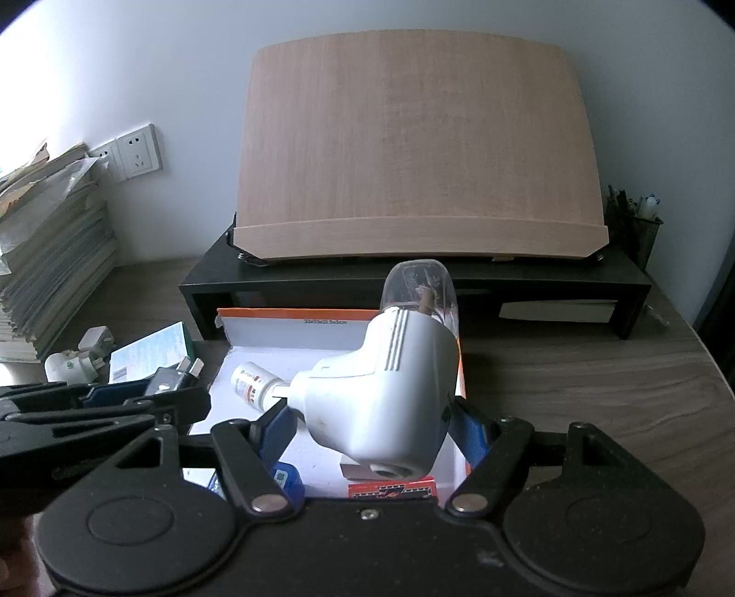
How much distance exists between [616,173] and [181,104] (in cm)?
65.8

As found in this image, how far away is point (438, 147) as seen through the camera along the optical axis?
0.30 metres

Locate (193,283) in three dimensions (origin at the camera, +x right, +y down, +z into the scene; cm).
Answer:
(-17.7, -3.8, 30.9)

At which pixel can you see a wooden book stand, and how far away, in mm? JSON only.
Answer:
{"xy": [414, 152], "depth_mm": 301}

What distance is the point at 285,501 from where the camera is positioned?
2.22 inches

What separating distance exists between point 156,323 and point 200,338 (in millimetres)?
93

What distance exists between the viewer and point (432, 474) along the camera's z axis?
21.2 cm

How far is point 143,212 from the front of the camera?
0.49 metres

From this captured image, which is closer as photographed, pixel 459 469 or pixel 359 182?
pixel 459 469

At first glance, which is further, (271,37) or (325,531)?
(271,37)

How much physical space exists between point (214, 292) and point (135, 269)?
0.36 metres

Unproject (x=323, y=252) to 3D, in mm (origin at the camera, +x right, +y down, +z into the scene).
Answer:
(-42, -62, 303)

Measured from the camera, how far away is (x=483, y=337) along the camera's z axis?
33.1 cm

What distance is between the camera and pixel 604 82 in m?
0.30

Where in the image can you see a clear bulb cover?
(409, 284)

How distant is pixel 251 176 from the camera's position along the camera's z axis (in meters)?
0.32

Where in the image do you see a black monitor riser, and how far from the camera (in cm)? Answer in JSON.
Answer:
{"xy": [321, 278], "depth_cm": 29.3}

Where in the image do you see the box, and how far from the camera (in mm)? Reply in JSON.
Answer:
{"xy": [294, 315], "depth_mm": 308}

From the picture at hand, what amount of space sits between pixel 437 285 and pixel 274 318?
213 mm

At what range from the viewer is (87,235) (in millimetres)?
444

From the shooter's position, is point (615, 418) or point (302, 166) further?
point (302, 166)
